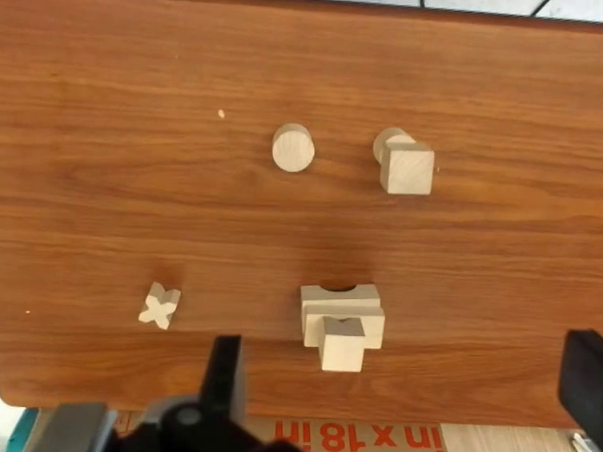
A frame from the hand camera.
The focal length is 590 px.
Suppose the lens faces north horizontally: is the small block at pixel (407, 161) more to the west or east of the image centre?
east
If this photo were mirrored top-to-bottom, would the round block at pixel (293, 151) appear on the left or right of the small block at pixel (407, 161)?
left
